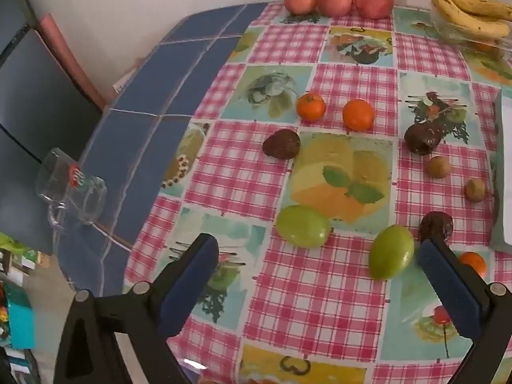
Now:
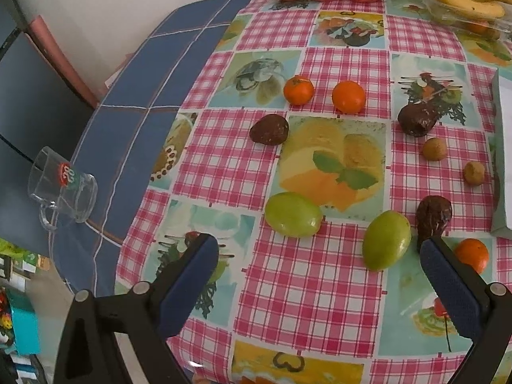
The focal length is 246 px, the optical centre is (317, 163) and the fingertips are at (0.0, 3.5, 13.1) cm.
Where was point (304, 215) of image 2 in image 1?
[313, 226]
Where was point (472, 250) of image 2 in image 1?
[472, 262]
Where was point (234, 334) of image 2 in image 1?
[243, 338]
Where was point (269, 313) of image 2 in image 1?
[278, 319]
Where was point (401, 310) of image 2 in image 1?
[403, 317]
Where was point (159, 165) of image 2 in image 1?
[170, 173]
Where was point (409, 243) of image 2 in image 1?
[412, 255]
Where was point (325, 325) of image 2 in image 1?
[331, 331]
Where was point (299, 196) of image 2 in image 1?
[309, 209]
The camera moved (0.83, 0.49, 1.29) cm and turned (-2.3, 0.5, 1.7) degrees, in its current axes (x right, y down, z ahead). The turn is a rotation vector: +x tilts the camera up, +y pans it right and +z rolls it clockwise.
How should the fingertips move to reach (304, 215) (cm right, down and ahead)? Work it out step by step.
Same point in image 1: (313, 226)
Lens distortion: small
With the camera's turn undone = (313, 226) rotated by (2.3, -0.5, -1.7) degrees = (313, 216)
Parallax in x = 313 - 304 = 9 px, too small to triangulate
Depth: about 20.2 cm
Right of the camera = (x - centre x) * depth / focal length = (304 - 317) * 20.2 / 246 = -1.1 cm
Down from the camera = (y - centre y) * depth / focal length = (215 - 163) * 20.2 / 246 = 4.3 cm
From the fingertips = (right, down, depth) - fingertips = (-1.1, 4.3, 20.2) - (0.0, 3.5, 13.1) = (-1.1, 0.8, 7.1) cm
Between the fingers? no
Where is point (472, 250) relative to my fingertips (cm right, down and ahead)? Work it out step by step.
Same point in image 1: (472, 262)
Lens distortion: too large to triangulate
Depth: about 17.3 cm
Right of the camera: about 13.6 cm
Down from the camera: about 7.6 cm
From the fingertips = (right, down, depth) - fingertips = (13.6, 7.6, 17.3) - (0.0, 3.5, 13.1) = (13.6, 4.1, 4.2) cm
Between the fingers? no
